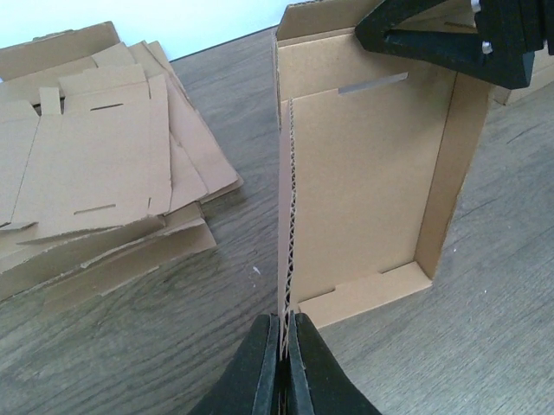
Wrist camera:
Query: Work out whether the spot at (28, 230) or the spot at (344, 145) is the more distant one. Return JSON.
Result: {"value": "spot at (28, 230)"}
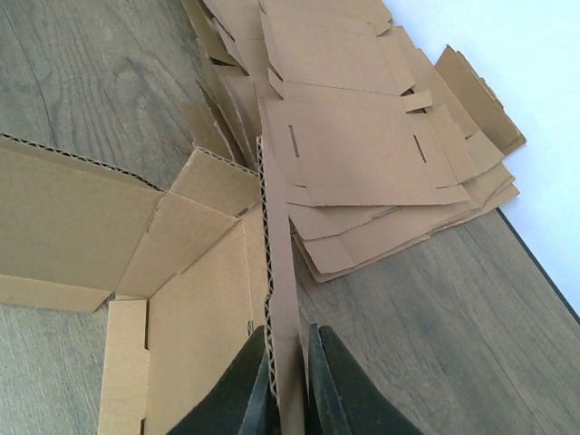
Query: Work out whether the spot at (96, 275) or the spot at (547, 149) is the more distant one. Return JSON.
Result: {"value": "spot at (547, 149)"}
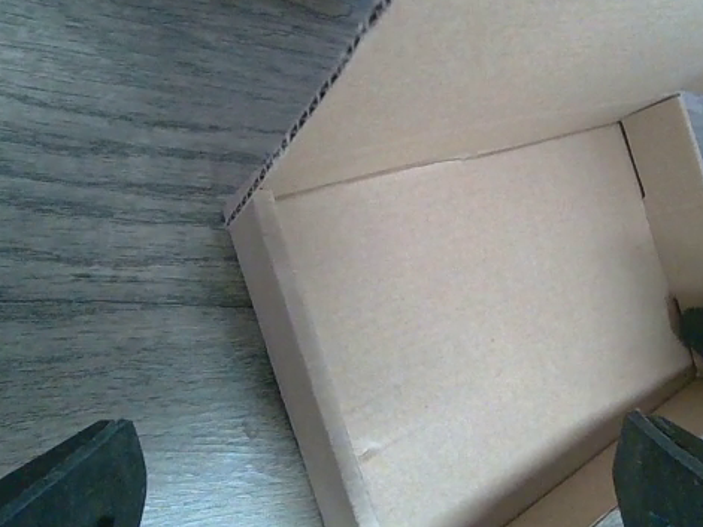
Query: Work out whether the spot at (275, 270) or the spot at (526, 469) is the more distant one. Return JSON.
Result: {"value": "spot at (526, 469)"}
